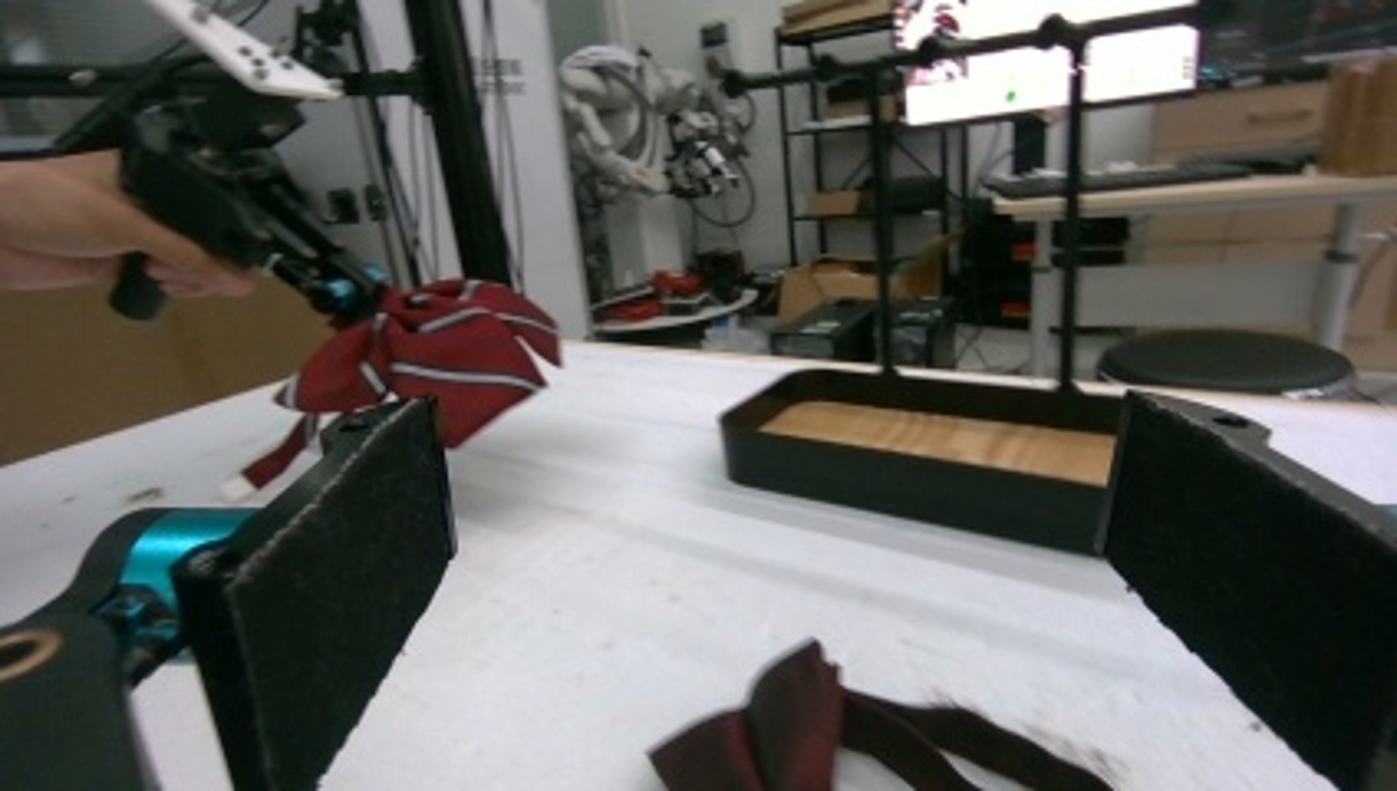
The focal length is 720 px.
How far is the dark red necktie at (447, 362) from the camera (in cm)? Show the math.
Physical size ≈ 14.0 cm
Edges: (279, 398), (557, 340)
Apparent size = sqrt((557 - 279)^2 + (398 - 340)^2) = 284 px
Distance from the camera = focal length * physical size / apparent size = 720 * 14.0 / 284 = 35.5 cm
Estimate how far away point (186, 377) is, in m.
1.744
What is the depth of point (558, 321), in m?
2.638
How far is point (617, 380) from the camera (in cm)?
54.1
